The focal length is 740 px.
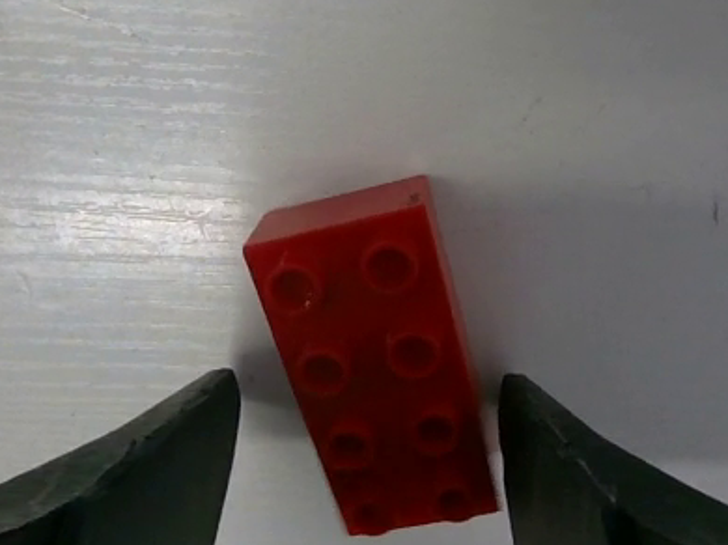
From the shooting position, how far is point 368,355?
12.3cm

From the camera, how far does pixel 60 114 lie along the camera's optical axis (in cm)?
13.5

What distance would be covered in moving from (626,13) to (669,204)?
35 millimetres

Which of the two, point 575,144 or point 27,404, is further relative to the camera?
point 27,404

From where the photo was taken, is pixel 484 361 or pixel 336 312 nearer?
pixel 336 312

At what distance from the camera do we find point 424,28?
0.407 feet

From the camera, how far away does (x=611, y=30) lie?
121 mm

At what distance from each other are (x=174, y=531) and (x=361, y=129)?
0.07 metres

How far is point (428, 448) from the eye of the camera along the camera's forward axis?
0.13 metres

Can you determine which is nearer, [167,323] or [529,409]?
[529,409]

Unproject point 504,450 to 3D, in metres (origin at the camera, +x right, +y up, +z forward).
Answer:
(0.027, -0.034, 0.136)

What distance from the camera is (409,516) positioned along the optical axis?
13.7 centimetres

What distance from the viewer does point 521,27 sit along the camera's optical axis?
0.12 m

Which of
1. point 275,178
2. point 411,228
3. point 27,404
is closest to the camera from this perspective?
point 411,228

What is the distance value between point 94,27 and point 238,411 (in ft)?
0.25

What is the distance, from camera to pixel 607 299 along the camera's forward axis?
140 mm

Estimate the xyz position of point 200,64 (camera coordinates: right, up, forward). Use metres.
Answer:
(-0.028, 0.036, 0.130)

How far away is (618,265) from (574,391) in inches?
1.12

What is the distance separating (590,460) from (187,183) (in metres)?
0.09

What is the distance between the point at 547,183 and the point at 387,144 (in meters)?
0.03

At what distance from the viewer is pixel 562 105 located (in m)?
0.13

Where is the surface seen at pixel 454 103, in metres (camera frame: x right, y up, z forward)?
(0.016, 0.029, 0.128)

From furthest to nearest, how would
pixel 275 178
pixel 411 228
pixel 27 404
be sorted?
pixel 27 404, pixel 275 178, pixel 411 228
